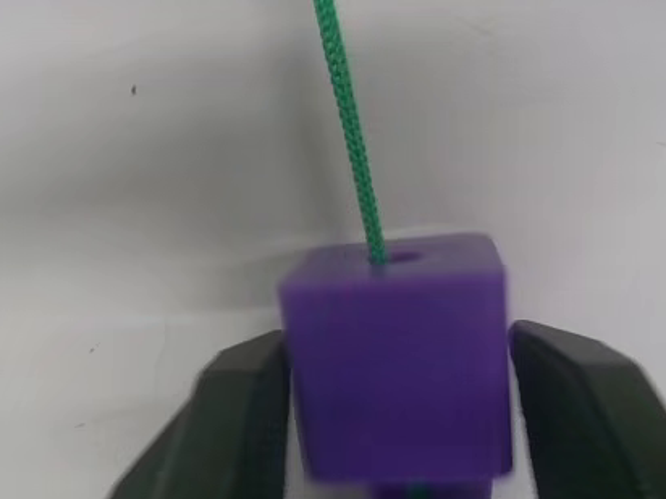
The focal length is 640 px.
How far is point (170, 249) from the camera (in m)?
0.11
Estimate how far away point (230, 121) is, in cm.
10.2
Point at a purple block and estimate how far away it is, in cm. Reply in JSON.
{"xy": [398, 346], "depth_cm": 8.5}
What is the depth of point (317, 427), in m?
0.09
